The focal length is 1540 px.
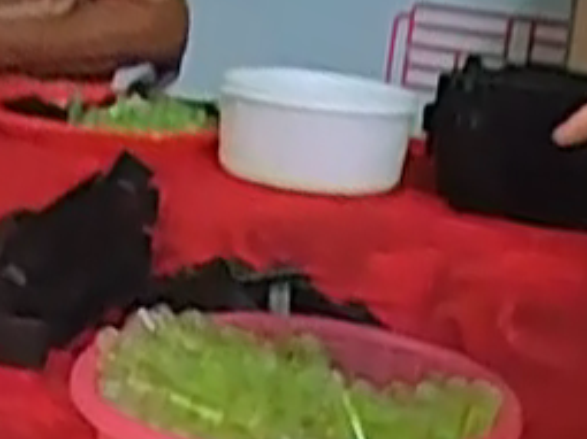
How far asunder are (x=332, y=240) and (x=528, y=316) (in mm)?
153

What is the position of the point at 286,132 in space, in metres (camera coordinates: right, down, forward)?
(-0.005, -0.068, 1.207)

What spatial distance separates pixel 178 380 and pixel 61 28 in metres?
0.89

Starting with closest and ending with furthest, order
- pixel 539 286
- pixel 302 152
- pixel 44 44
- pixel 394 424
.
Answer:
pixel 394 424, pixel 539 286, pixel 302 152, pixel 44 44

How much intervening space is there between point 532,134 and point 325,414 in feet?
1.93

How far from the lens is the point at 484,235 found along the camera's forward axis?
1.04 m

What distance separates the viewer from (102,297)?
0.82 meters

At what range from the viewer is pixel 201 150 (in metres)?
1.15

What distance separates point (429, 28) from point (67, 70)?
0.91 meters

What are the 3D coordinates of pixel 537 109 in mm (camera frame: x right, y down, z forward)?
(175, -79, 1105)

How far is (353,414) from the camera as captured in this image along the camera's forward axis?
0.57 metres

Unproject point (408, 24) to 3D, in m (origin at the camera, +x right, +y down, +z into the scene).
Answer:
(0.169, -0.287, 2.260)

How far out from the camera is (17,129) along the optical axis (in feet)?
3.79

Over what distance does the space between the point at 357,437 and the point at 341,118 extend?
595mm

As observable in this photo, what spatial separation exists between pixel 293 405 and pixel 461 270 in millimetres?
416

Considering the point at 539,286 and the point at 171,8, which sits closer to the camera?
the point at 539,286

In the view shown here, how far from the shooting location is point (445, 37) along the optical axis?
2.24 meters

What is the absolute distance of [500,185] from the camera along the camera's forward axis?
1.21 metres

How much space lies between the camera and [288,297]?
78.2 cm

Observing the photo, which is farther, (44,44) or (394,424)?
(44,44)

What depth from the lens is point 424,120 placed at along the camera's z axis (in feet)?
3.77

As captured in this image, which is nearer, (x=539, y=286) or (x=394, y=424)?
(x=394, y=424)

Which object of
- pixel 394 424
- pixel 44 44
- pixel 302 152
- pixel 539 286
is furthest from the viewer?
pixel 44 44
